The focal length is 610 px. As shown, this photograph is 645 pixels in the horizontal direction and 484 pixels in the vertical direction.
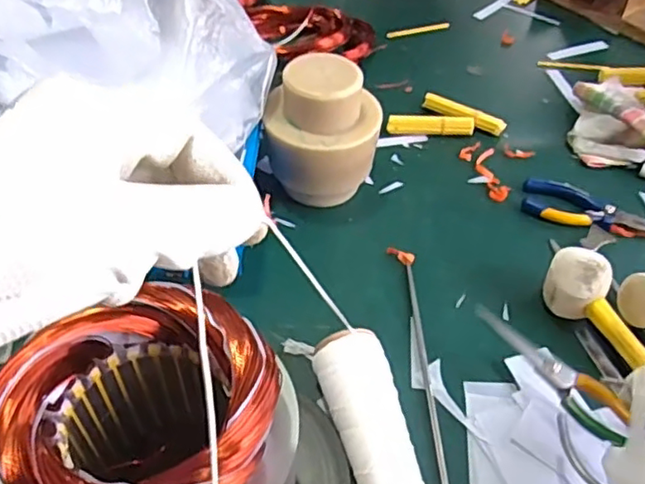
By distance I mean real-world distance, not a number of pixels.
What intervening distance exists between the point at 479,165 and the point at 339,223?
0.183 meters

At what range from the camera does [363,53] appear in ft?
2.749

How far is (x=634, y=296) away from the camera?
1.655 ft

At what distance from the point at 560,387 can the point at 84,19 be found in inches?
17.02

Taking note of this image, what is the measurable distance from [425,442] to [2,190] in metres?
0.369

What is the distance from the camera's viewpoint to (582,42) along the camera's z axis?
892 millimetres

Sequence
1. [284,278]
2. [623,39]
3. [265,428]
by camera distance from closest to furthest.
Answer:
[265,428]
[284,278]
[623,39]

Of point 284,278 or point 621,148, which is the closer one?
point 284,278

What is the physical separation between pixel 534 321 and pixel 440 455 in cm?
16.3

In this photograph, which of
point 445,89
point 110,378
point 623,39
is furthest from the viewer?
point 623,39

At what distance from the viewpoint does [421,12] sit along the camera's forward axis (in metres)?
0.940

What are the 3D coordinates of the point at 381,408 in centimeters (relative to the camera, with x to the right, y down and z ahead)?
(4.3, 12.1, 43.1)

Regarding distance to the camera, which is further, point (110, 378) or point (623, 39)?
point (623, 39)

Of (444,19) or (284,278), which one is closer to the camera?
(284,278)

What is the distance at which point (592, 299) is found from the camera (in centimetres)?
50.2

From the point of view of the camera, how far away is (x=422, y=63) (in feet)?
2.768

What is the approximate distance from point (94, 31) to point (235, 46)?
12.0 centimetres

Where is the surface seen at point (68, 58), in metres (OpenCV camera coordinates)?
(-0.187, -0.133, 0.479)

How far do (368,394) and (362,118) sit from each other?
0.272 metres

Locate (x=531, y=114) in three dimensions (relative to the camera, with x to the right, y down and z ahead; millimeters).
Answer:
(258, -153, 764)

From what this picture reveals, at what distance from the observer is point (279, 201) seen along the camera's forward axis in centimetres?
63.1

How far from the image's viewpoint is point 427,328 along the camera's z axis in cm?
52.9

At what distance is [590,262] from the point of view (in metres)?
0.499
